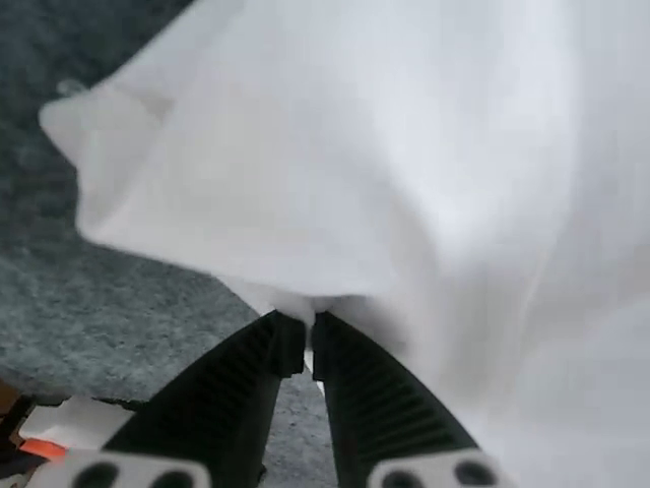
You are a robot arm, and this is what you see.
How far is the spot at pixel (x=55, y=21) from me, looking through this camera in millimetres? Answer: The photo places the spot at pixel (x=55, y=21) at a depth of 70 mm.
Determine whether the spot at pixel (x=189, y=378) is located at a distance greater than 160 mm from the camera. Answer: no
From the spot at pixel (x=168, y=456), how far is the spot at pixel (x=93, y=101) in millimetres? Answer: The spot at pixel (x=168, y=456) and the spot at pixel (x=93, y=101) sit about 65 mm from each other.
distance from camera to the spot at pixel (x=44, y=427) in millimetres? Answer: Measured from the camera, the spot at pixel (x=44, y=427) is 199 mm away.
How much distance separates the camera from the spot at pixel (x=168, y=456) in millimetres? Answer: In camera coordinates, the spot at pixel (x=168, y=456) has a depth of 81 mm.
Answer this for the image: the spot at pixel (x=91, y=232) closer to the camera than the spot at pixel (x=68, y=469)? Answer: no
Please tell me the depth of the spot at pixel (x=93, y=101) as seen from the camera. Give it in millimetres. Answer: The spot at pixel (x=93, y=101) lies at roughly 82 mm from the camera.
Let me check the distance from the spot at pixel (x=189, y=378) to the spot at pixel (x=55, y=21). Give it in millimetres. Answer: The Euclidean distance from the spot at pixel (x=189, y=378) to the spot at pixel (x=55, y=21) measures 70 mm.
